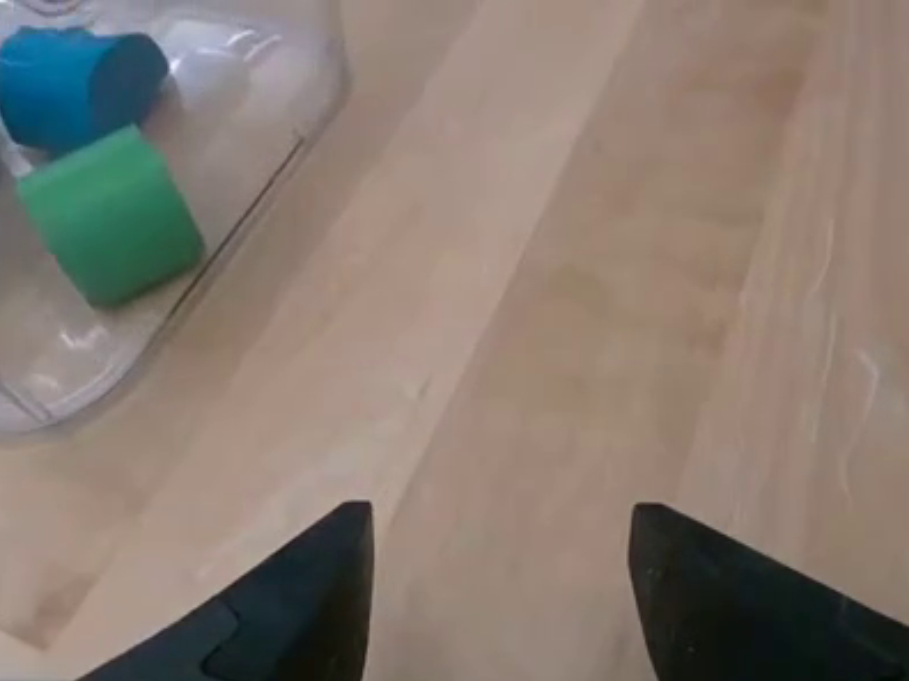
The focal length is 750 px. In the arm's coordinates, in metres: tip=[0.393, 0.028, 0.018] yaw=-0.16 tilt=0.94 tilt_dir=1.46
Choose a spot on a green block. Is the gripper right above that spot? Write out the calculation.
Green block: pixel (106, 202)
Where the gripper would land: (497, 600)
Offset right in the picture ≈ -0.080 m
Offset up in the picture ≈ 0.083 m
Picture right, in the arm's axes = (cos(yaw), sin(yaw)) = (cos(-0.16), sin(-0.16)) = (0.987, -0.159)
Picture up, in the arm's axes = (-sin(yaw), cos(yaw)) = (0.159, 0.987)
Move = offset right * picture right + offset up * picture up = -0.080 * (0.987, -0.159) + 0.083 * (0.159, 0.987) = (-0.066, 0.095) m
Target = tip + move = (0.393, 0.028) + (-0.066, 0.095) = (0.327, 0.123) m
Length of the move = sqrt((-0.066)^2 + 0.095^2) = 0.116 m
Lined up (within 0.02 m)? 0.116 >= 0.02, so no
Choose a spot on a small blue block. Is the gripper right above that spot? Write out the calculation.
Small blue block: pixel (74, 79)
Where the gripper would land: (497, 600)
Offset right in the picture ≈ -0.100 m
Offset up in the picture ≈ 0.129 m
Picture right, in the arm's axes = (cos(yaw), sin(yaw)) = (cos(-0.16), sin(-0.16)) = (0.987, -0.159)
Picture up, in the arm's axes = (-sin(yaw), cos(yaw)) = (0.159, 0.987)
Move = offset right * picture right + offset up * picture up = -0.100 * (0.987, -0.159) + 0.129 * (0.159, 0.987) = (-0.078, 0.143) m
Target = tip + move = (0.393, 0.028) + (-0.078, 0.143) = (0.315, 0.171) m
Length of the move = sqrt((-0.078)^2 + 0.143^2) = 0.163 m
Lined up (within 0.02 m)? 0.163 >= 0.02, so no
